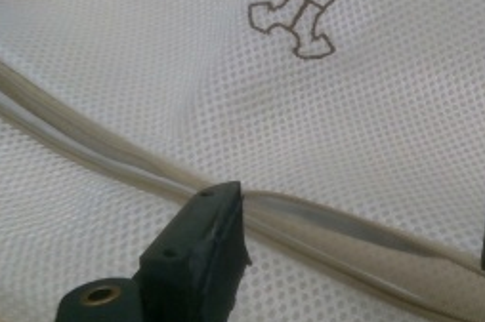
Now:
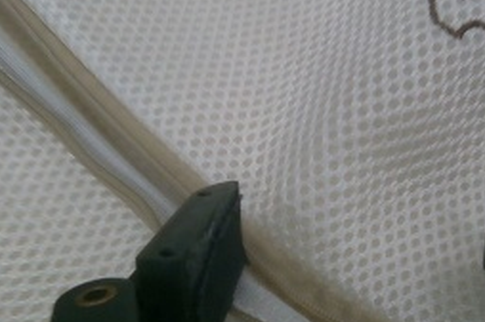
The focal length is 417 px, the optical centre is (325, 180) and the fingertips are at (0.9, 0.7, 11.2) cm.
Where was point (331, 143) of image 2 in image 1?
[201, 111]
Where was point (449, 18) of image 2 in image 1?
[260, 24]
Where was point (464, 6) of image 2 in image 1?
[268, 16]
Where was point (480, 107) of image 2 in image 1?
[290, 71]
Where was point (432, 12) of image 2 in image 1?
[250, 22]
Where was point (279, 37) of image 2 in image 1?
[168, 56]
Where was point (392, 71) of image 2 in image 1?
[230, 57]
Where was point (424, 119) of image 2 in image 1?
[258, 82]
